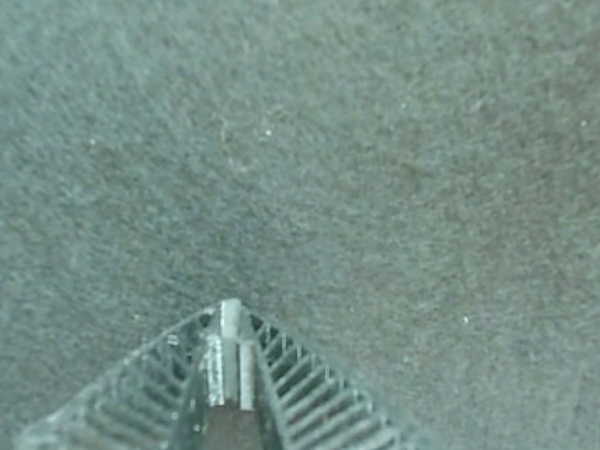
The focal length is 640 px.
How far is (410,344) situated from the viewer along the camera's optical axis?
0.406ft

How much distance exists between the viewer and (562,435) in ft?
0.411

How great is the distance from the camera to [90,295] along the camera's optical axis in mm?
122

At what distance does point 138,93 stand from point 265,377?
0.056 m

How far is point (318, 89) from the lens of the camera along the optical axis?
11.8cm

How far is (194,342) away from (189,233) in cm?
2.1

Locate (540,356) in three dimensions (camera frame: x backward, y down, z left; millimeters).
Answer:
(-124, 25, -46)

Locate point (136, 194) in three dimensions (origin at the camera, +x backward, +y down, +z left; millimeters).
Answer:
(-119, -6, 31)

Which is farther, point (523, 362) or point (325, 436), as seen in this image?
point (523, 362)

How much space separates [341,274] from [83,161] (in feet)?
0.174

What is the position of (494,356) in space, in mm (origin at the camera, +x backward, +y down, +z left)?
(-124, 25, -37)

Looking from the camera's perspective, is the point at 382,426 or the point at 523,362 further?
the point at 523,362

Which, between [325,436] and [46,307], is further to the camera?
[46,307]

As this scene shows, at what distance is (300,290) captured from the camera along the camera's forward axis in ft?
0.402

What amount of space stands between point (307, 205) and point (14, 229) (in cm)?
5.6

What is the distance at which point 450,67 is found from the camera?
0.117m

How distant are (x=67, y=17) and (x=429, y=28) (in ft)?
0.217

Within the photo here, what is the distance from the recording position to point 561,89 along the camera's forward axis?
118 mm

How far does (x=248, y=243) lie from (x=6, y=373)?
0.177 ft

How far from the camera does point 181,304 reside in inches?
4.82

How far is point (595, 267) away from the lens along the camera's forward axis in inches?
4.78
